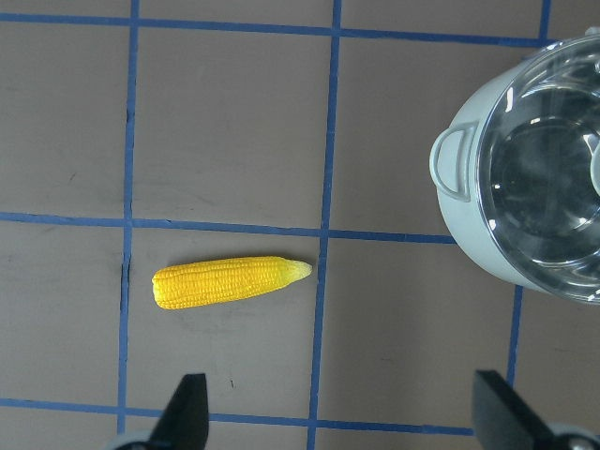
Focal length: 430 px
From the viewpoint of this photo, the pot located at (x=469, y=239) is 17 in away.
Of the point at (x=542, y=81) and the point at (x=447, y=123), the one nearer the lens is the point at (x=542, y=81).
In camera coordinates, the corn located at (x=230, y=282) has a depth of 19 in.
